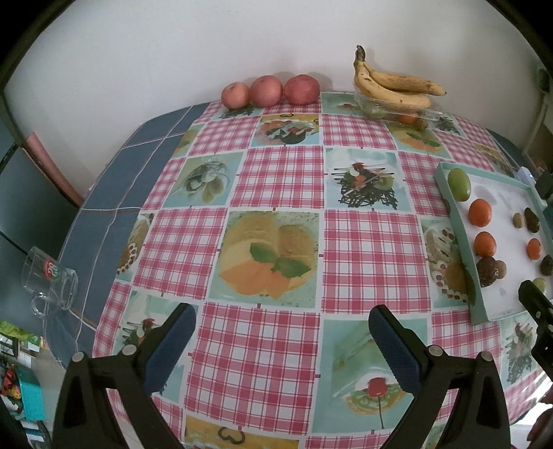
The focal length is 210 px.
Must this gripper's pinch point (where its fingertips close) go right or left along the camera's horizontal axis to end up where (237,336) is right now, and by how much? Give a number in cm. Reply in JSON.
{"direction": "left", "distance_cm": 4.2}

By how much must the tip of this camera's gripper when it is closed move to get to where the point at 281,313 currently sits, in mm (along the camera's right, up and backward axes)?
(2, -35, -72)

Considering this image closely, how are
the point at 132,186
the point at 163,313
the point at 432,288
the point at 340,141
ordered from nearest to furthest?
the point at 432,288
the point at 163,313
the point at 340,141
the point at 132,186

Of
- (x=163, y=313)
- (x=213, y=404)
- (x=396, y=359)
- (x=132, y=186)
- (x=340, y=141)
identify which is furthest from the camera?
(x=132, y=186)

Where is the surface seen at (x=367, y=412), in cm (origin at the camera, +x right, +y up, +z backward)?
(8.2, -16.0, -13.9)

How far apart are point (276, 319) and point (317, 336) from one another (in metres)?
0.044

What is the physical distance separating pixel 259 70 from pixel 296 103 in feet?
0.520

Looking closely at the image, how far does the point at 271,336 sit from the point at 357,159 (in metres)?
0.267

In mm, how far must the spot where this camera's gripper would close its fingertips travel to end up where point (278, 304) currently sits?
81

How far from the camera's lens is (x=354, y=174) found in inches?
10.92

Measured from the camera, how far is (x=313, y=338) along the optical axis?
7.30 inches

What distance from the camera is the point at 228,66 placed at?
0.392 metres

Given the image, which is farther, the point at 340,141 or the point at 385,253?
the point at 340,141

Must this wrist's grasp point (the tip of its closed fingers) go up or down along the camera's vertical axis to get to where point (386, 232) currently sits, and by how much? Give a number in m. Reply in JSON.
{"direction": "up", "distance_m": 0.046}

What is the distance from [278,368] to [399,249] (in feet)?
0.598

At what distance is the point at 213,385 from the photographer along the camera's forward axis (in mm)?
169

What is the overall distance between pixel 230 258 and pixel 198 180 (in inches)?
6.21

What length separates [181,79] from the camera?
0.417 meters

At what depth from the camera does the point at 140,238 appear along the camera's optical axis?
27.4 centimetres

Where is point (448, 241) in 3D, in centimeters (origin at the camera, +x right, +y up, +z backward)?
(21.4, 0.1, -20.9)

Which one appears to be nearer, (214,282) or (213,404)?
(213,404)

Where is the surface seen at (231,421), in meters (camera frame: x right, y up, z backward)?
(-0.047, -0.174, -0.148)

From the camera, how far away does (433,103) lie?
0.282 metres

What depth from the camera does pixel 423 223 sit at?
8.88 inches

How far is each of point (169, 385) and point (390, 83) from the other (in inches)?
23.13

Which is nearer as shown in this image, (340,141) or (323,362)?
(323,362)

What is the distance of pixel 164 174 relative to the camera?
340 mm
